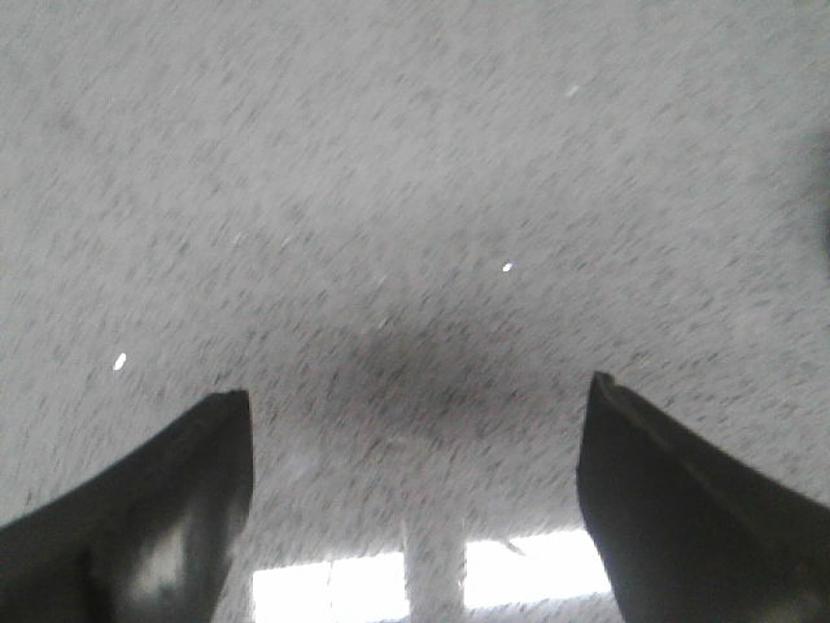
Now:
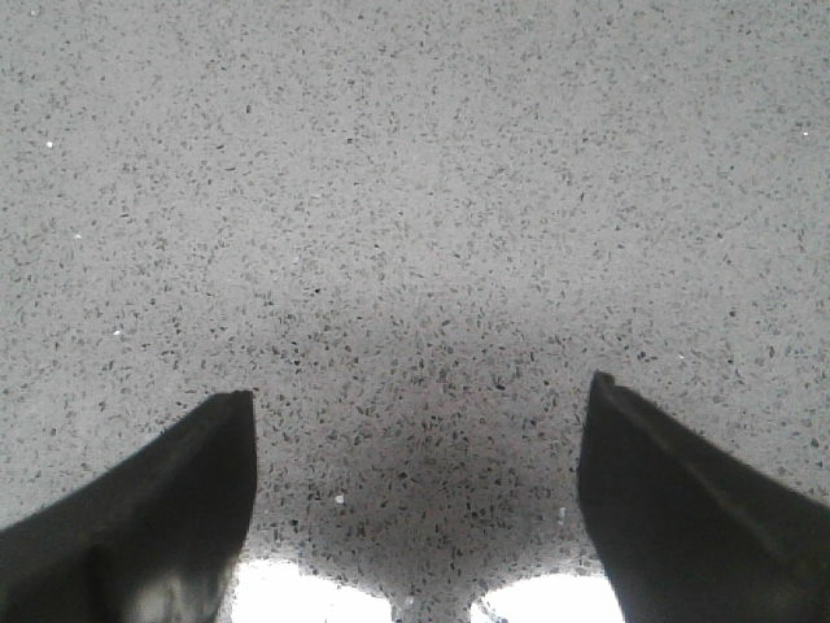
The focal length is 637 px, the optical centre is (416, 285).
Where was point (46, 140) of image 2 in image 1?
out of view
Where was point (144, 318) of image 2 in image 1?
out of view
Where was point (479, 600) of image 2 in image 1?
out of view
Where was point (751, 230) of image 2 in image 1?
hidden
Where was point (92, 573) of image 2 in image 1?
on the gripper
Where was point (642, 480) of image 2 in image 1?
on the gripper
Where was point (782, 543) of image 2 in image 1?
on the gripper
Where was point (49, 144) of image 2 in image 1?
out of view
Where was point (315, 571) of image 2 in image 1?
out of view
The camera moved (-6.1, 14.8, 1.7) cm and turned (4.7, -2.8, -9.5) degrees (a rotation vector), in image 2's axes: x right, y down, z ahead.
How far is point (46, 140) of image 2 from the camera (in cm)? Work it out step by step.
Match in image 1: out of view, so can't triangulate
Estimated depth ≈ 28.3 cm
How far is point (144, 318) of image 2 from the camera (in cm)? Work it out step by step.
Match in image 1: out of view, so can't triangulate
Estimated depth ≈ 25.8 cm
